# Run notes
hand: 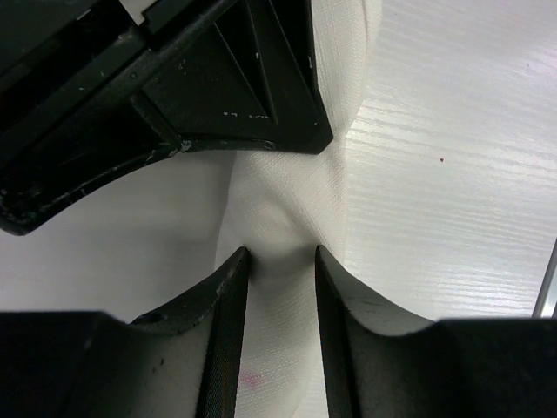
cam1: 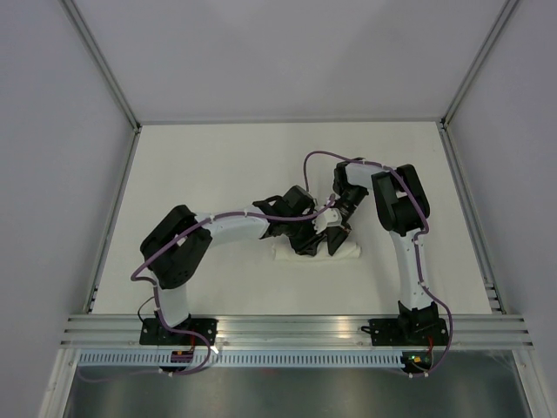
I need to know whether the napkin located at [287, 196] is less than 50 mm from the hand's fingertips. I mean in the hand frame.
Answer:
yes
